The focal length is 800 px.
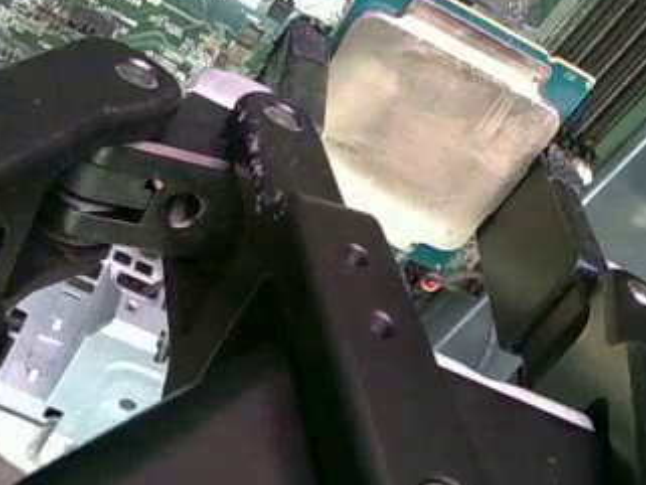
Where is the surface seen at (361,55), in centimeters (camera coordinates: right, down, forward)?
(0.6, -3.2, 13.3)

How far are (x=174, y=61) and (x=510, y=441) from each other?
23.3 cm

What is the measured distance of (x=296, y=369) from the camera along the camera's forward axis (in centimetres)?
7.8

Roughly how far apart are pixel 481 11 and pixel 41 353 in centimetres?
19.8

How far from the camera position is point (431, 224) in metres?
0.155

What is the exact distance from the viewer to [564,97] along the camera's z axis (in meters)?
0.138

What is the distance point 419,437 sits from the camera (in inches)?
2.68

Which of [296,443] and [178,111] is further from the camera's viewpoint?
[178,111]

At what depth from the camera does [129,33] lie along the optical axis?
28.2 centimetres

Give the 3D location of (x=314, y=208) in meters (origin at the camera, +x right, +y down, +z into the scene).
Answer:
(-0.001, -0.004, 0.091)

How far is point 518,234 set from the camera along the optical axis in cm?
14.3

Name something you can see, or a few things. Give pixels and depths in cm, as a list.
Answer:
- cpu (435, 123): 14.1 cm

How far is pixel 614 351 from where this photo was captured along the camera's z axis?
10.1 cm

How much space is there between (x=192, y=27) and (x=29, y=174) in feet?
0.681

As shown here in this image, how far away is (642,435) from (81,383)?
8.88 inches

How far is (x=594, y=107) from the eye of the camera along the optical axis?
28.4cm

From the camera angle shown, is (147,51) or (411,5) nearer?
(411,5)

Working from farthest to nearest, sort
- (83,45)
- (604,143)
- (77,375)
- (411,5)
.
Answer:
(604,143) > (77,375) > (411,5) > (83,45)
